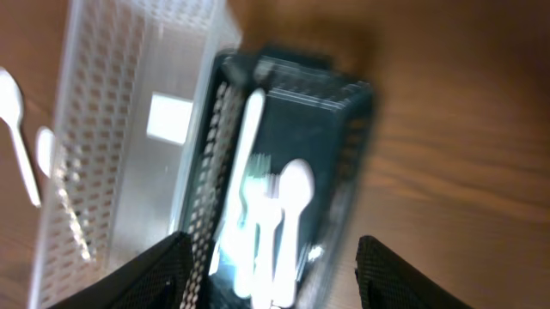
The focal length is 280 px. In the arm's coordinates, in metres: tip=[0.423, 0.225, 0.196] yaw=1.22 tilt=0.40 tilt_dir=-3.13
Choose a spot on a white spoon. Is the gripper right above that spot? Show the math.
White spoon: at (14, 97)
Spot straight below the gripper: (301, 177)
Offset right in the image ≈ -0.350 m
Offset up in the image ≈ 0.087 m
Image right, in the arm's axes = (cos(yaw), sin(yaw)) = (cos(1.22), sin(1.22)) = (0.344, 0.939)
Image up, in the arm's axes = (-sin(yaw), cos(yaw)) = (-0.939, 0.344)
Move = offset right × image right + offset up × image up = -0.350 × (0.344, 0.939) + 0.087 × (-0.939, 0.344) = (-0.202, -0.299) m
Target = tip + move = (0.423, 0.225) + (-0.202, -0.299) = (0.221, -0.074) m
Distance to move = √((-0.202)² + (-0.299)²) = 0.361 m
Lined up (within 0.02 m)? 0.361 ≥ 0.02, so no
